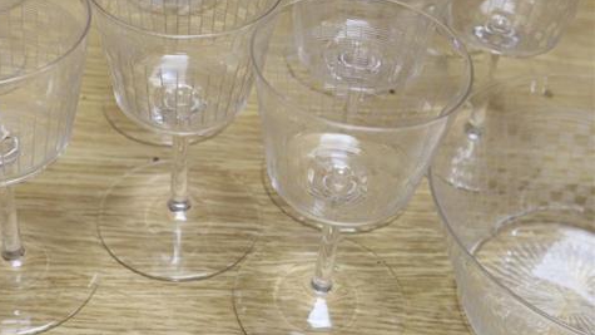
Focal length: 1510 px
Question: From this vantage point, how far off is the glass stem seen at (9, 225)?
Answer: About 599 mm.

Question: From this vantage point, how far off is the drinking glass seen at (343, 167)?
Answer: About 557 mm.

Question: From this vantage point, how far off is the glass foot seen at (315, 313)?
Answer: About 598 mm.

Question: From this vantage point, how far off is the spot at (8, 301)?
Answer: About 590 mm.

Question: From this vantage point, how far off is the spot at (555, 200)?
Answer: About 658 mm.

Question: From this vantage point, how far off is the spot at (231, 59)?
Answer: About 566 mm.

